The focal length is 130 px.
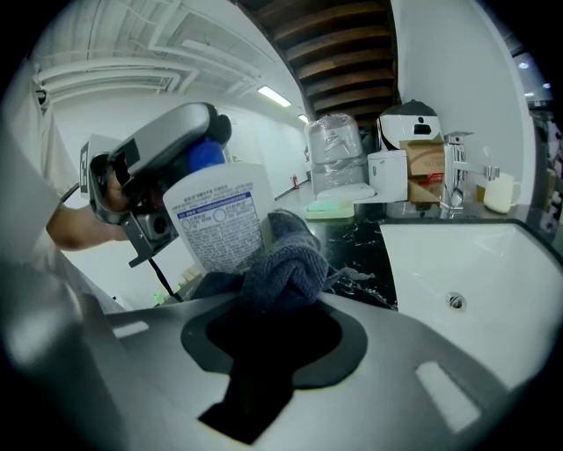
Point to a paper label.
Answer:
(221, 232)

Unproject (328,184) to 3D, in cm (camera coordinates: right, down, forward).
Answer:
(47.9, -37.2, 124.1)

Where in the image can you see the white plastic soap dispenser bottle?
[215, 175]

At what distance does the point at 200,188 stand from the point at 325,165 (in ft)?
4.340

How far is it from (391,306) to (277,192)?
3083 millimetres

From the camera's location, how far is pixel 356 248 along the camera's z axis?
7.29 inches

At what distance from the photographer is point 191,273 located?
1.363 metres

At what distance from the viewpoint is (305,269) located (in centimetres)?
7.7

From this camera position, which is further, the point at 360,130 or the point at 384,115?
the point at 360,130

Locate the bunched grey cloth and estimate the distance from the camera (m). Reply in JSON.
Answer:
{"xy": [286, 260], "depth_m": 0.076}

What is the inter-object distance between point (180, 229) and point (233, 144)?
2397 millimetres

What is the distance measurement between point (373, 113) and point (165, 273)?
140.46 inches

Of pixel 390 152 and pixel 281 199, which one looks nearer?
pixel 390 152

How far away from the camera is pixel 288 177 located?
11.593ft

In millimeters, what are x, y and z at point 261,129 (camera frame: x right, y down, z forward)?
(-397, -2047, 2566)

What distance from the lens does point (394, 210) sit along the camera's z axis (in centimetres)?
26.4

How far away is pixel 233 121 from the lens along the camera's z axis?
1.928 m

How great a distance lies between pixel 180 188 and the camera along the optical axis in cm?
7.5

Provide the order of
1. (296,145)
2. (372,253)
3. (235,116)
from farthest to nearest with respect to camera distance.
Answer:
(296,145), (235,116), (372,253)

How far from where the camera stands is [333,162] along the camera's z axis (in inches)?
44.47
